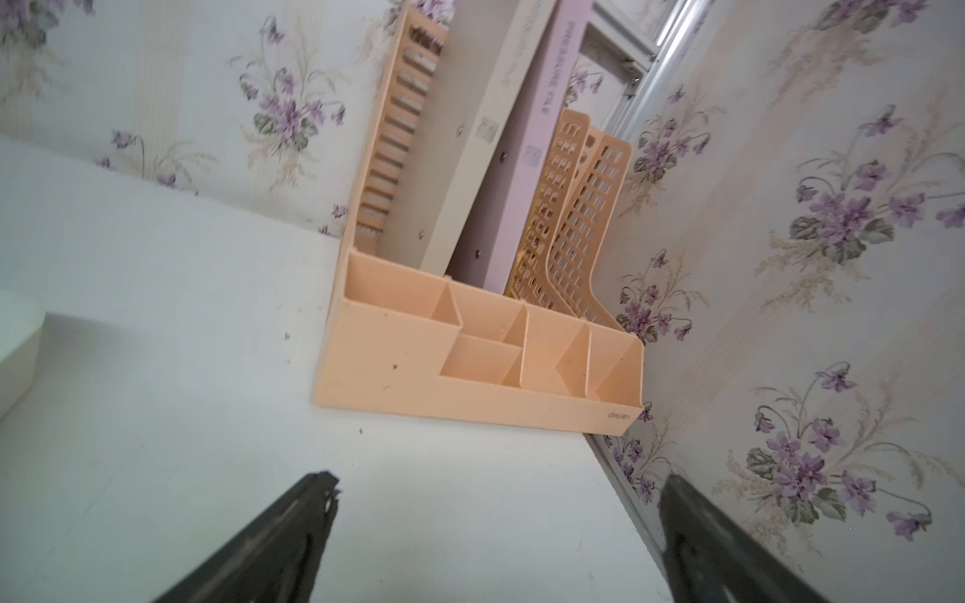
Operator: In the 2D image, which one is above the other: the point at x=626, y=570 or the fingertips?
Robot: The fingertips
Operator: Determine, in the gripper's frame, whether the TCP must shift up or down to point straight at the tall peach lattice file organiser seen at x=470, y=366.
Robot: down
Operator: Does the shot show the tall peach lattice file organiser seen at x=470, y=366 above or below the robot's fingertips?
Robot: Above
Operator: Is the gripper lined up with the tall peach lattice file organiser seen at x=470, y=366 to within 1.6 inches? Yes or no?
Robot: No
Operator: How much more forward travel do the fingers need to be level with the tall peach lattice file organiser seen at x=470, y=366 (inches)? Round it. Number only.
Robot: 7
